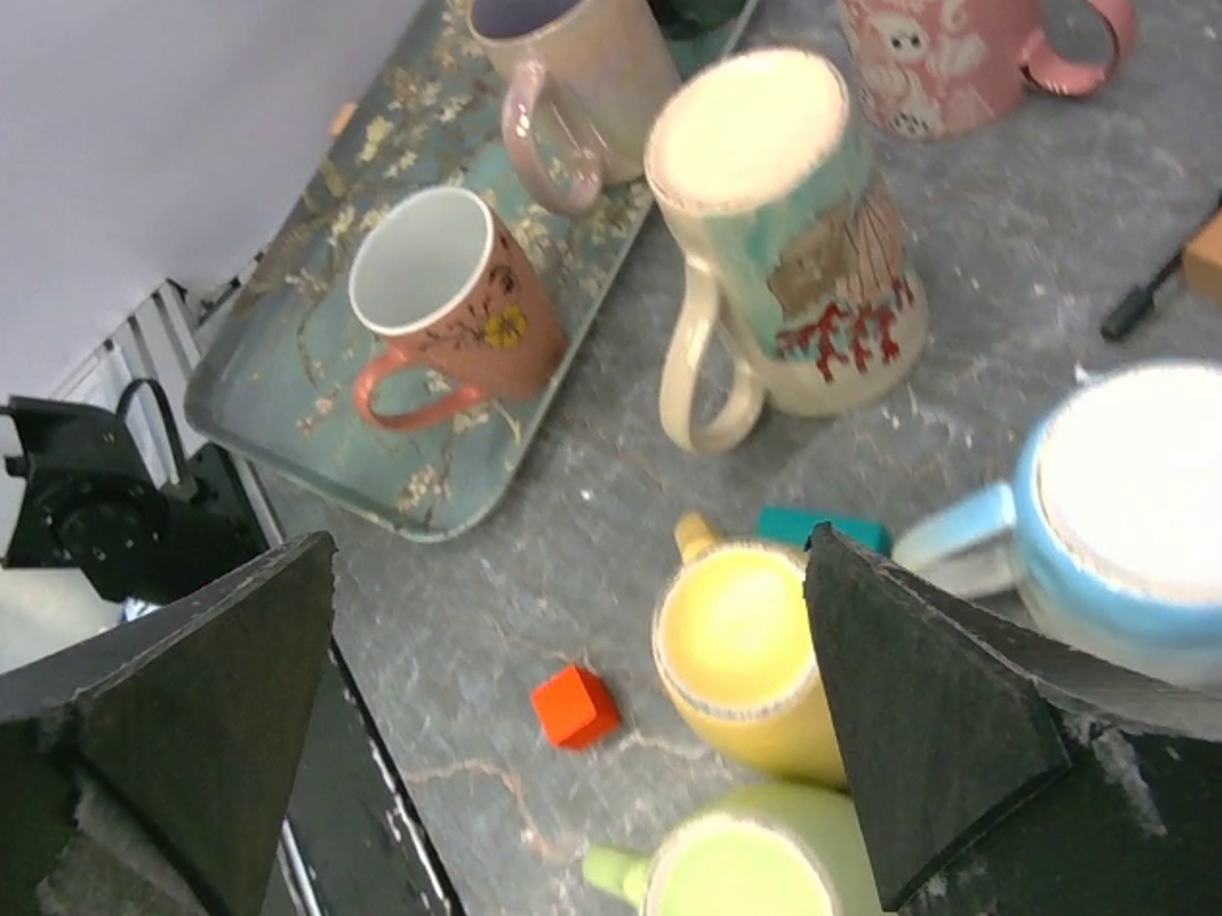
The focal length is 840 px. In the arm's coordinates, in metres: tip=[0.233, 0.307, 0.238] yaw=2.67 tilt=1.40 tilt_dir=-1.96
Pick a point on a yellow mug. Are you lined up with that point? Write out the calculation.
Yellow mug: at (736, 669)
Spot straight below the gripper: (757, 690)
Offset right in the picture ≈ -0.005 m
Offset up in the picture ≈ 0.008 m
Picture right, in the arm's axes = (cos(yaw), sin(yaw)) = (cos(2.67), sin(2.67)) = (-0.891, 0.454)
Picture up, in the arm's axes = (-sin(yaw), cos(yaw)) = (-0.454, -0.891)
Move = offset right × picture right + offset up × picture up = -0.005 × (-0.891, 0.454) + 0.008 × (-0.454, -0.891) = (0.001, -0.009) m
New position = tip + move = (0.233, 0.307) + (0.001, -0.009) = (0.234, 0.298) m
Distance to move = √(0.001² + (-0.009)²) = 0.009 m
Lined up (within 0.02 m)? 0.009 < 0.02, so yes
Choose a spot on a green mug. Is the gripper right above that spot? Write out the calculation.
Green mug: at (765, 853)
Spot straight below the gripper: (757, 690)
Offset right in the picture ≈ -0.002 m
Offset up in the picture ≈ -0.044 m
Picture right, in the arm's axes = (cos(yaw), sin(yaw)) = (cos(2.67), sin(2.67)) = (-0.891, 0.454)
Picture up, in the arm's axes = (-sin(yaw), cos(yaw)) = (-0.454, -0.891)
Move = offset right × picture right + offset up × picture up = -0.002 × (-0.891, 0.454) + (-0.044) × (-0.454, -0.891) = (0.022, 0.038) m
New position = tip + move = (0.233, 0.307) + (0.022, 0.038) = (0.255, 0.345) m
Distance to move = √(0.022² + 0.038²) = 0.044 m
Lined up (within 0.02 m)? 0.044 ≥ 0.02, so no
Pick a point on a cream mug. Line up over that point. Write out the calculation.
Cream mug: at (777, 208)
Spot straight below the gripper: (757, 690)
Offset right in the picture ≈ 0.033 m
Offset up in the picture ≈ 0.148 m
Picture right, in the arm's axes = (cos(yaw), sin(yaw)) = (cos(2.67), sin(2.67)) = (-0.891, 0.454)
Picture up, in the arm's axes = (-sin(yaw), cos(yaw)) = (-0.454, -0.891)
Move = offset right × picture right + offset up × picture up = 0.033 × (-0.891, 0.454) + 0.148 × (-0.454, -0.891) = (-0.097, -0.117) m
New position = tip + move = (0.233, 0.307) + (-0.097, -0.117) = (0.136, 0.190) m
Distance to move = √((-0.097)² + (-0.117)²) = 0.152 m
Lined up before moving (within 0.02 m)? 0.152 ≥ 0.02, so no
